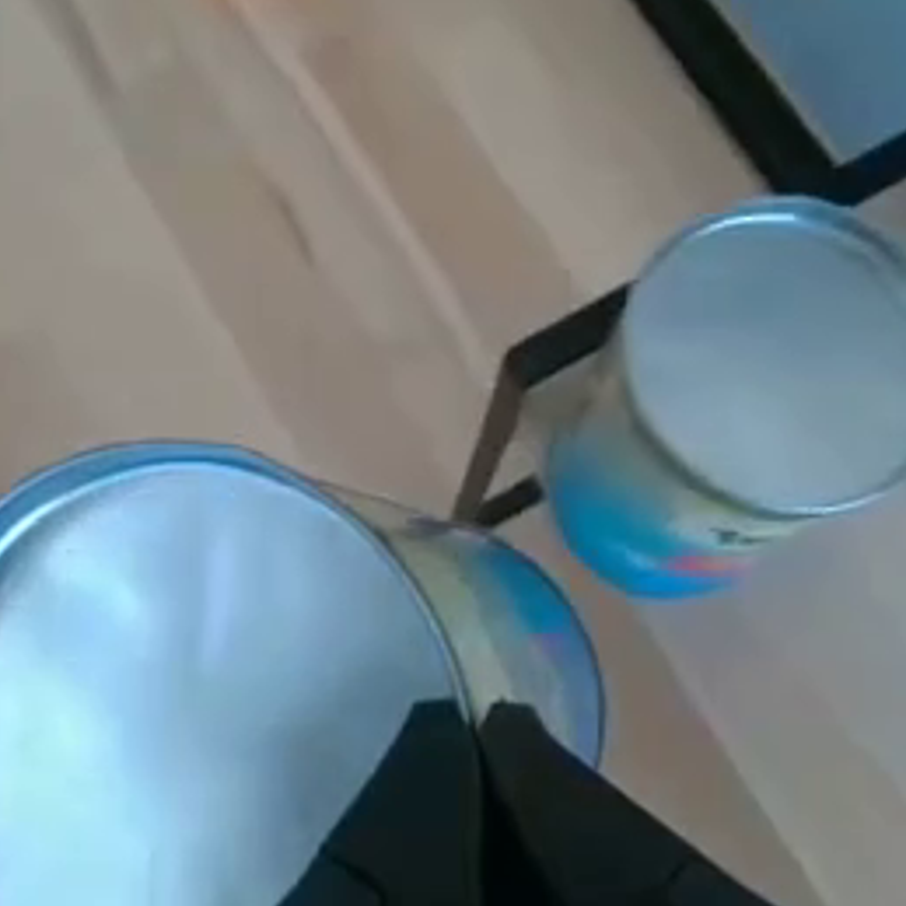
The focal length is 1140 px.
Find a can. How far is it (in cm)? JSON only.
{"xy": [760, 418], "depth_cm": 22.7}
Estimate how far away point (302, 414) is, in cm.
48.4
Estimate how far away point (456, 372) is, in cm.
48.7
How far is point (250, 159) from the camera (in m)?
0.512
